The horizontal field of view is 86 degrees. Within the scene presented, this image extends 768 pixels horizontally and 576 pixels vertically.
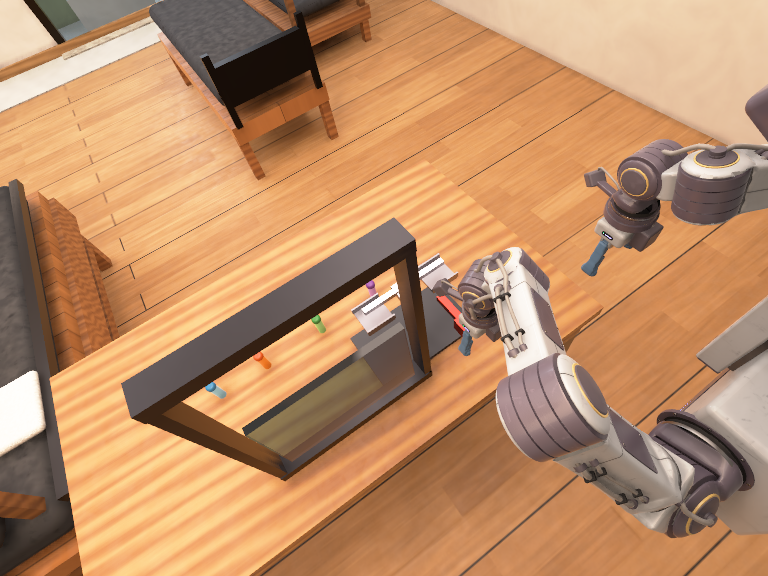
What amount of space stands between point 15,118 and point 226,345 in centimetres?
485.3

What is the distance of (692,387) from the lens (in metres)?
1.728

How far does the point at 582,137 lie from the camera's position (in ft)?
8.567

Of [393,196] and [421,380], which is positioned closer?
[421,380]

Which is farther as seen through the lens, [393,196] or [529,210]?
[529,210]

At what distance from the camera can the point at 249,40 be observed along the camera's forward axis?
2.615 meters

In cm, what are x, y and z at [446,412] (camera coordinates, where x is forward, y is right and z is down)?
(101.2, 15.4, 30.6)

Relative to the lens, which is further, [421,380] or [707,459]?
[421,380]

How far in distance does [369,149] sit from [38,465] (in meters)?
2.389

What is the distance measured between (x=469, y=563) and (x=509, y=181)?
1.983 meters

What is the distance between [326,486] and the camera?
961 mm

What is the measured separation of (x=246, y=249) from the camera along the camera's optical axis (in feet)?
8.244

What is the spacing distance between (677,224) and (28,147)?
4841 mm

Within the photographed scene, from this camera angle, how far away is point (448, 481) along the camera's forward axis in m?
1.671

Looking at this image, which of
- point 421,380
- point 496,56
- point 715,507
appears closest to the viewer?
point 715,507

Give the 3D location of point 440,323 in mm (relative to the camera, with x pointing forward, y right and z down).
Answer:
(1129, 155, 97)

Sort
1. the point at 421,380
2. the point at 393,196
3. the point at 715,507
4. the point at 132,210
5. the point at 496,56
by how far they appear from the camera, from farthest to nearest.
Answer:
the point at 496,56
the point at 132,210
the point at 393,196
the point at 421,380
the point at 715,507

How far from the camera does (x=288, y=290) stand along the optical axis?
1.916 ft

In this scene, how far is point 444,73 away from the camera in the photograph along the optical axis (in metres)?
3.204

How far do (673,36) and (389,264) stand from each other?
275.5 centimetres

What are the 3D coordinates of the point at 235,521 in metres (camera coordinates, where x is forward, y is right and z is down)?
(0.949, -0.343, 0.539)

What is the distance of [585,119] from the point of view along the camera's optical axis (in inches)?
106.15

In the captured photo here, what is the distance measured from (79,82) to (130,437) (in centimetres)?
441.4
